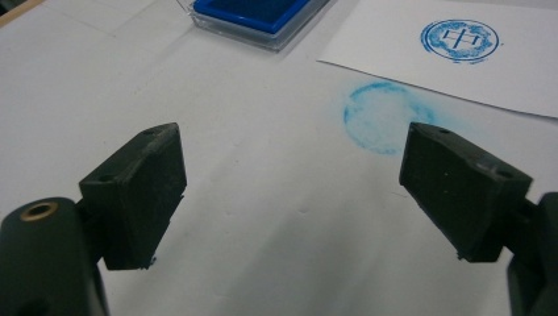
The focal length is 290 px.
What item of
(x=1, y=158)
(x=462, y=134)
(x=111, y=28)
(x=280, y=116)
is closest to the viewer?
(x=462, y=134)

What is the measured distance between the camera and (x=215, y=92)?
18.6 centimetres

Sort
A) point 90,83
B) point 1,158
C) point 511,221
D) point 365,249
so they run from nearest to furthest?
1. point 511,221
2. point 365,249
3. point 1,158
4. point 90,83

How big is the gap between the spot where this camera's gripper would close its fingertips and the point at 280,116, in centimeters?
6.1

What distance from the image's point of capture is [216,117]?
0.174 m

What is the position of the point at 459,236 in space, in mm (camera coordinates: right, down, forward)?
(48, 21, 75)

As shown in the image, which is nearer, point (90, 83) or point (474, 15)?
point (474, 15)

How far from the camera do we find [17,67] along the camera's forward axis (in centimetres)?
25.0

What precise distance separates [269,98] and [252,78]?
23mm

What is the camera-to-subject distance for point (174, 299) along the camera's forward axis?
121 millimetres

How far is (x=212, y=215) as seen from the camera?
0.139m

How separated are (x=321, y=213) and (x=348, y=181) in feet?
0.068

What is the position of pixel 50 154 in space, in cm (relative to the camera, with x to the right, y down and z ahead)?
(-14.7, -0.2, 18.2)

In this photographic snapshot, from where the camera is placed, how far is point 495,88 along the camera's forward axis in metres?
0.149

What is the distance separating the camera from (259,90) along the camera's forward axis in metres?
0.180

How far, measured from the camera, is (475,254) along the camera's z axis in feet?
0.234

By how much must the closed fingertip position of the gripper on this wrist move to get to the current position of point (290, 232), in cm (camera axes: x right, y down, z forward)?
(0.0, 3.8, 2.0)

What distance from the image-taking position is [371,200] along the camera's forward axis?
0.424 feet

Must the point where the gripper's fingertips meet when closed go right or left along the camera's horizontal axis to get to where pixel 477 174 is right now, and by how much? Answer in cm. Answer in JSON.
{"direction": "right", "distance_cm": 4.3}

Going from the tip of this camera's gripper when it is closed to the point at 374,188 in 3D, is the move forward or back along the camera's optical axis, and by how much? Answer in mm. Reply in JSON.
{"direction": "forward", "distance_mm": 24}

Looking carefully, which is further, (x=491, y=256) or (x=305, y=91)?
(x=305, y=91)

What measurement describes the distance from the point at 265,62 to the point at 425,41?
0.103 meters

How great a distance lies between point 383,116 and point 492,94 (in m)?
0.057

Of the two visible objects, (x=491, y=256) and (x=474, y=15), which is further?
(x=474, y=15)

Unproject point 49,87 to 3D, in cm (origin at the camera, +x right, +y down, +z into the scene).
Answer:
(-18.2, -5.6, 22.5)

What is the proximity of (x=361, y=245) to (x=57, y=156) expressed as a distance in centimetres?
19.0
